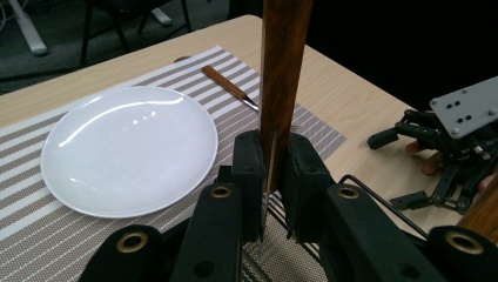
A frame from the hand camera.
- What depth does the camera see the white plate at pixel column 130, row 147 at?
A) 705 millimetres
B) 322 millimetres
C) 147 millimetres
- B) 322 millimetres
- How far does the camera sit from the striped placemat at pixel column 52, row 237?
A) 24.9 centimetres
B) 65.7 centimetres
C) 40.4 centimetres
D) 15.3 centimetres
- A) 24.9 centimetres
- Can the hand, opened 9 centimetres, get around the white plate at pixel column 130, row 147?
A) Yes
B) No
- B) No
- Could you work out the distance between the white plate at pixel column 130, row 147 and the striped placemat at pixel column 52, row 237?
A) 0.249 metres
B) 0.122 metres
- B) 0.122 metres
